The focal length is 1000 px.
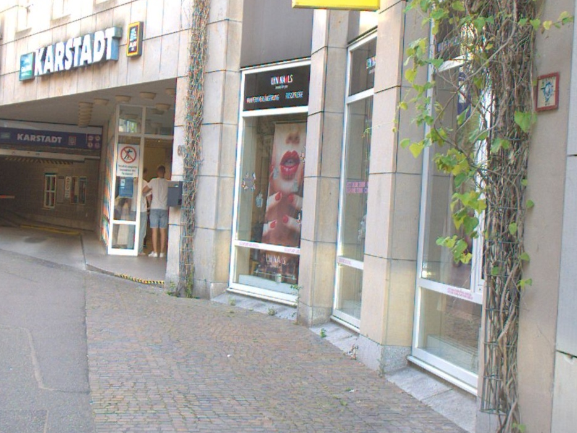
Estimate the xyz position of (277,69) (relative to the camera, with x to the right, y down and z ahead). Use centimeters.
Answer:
(-15, -196, 1394)

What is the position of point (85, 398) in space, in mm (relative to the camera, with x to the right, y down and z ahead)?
(-1512, 1294, 7403)

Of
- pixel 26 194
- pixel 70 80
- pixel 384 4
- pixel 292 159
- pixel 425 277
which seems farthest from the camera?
pixel 26 194

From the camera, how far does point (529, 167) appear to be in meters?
6.21

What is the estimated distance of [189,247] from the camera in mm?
15114

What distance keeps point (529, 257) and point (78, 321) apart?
21.7 feet

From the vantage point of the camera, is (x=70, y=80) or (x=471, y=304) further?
(x=70, y=80)

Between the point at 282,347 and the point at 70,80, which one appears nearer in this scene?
the point at 282,347

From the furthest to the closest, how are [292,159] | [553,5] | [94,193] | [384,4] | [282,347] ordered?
[94,193] > [292,159] > [282,347] > [384,4] > [553,5]

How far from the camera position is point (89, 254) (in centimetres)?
2087

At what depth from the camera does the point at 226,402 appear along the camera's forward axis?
24.7ft

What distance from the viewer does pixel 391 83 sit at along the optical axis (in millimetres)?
9389

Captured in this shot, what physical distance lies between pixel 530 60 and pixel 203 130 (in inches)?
368

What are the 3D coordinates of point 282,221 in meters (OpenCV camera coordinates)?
(-0.08, 0.06, 13.86)

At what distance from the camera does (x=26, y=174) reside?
1458 inches

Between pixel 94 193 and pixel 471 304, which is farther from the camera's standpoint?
pixel 94 193

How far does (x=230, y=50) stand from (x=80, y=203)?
61.8ft

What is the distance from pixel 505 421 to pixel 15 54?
18.7 m

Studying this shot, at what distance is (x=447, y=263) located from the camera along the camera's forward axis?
916cm

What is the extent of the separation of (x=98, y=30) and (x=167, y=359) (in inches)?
432

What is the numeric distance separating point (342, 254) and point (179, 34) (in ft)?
18.4

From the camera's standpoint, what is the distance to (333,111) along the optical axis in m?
12.1

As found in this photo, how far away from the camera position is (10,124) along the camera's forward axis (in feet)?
92.1
